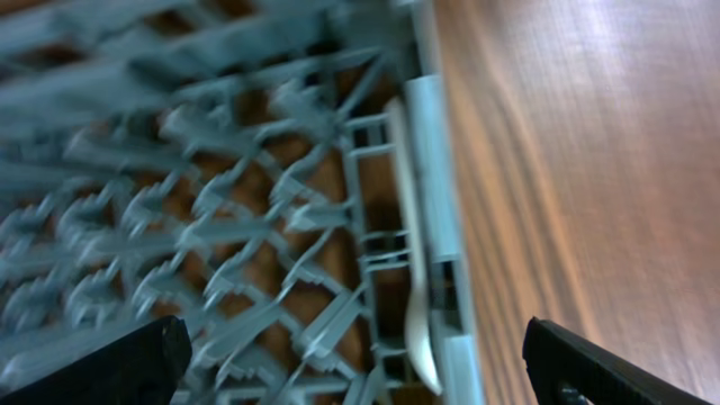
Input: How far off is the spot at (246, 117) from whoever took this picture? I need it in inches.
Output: The spot at (246, 117) is at a depth of 9.9 in.
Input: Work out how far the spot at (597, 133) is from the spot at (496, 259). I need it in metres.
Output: The 3D distance between the spot at (597, 133) and the spot at (496, 259) comes to 0.097 m.
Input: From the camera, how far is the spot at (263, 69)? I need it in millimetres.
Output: From the lens, the spot at (263, 69) is about 241 mm away.
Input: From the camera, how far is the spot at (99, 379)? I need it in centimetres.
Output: From the lens, the spot at (99, 379) is about 6.3 cm away.
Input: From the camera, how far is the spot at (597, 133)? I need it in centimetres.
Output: The distance from the camera to the spot at (597, 133) is 21.9 cm.
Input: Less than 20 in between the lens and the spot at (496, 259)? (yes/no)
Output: yes
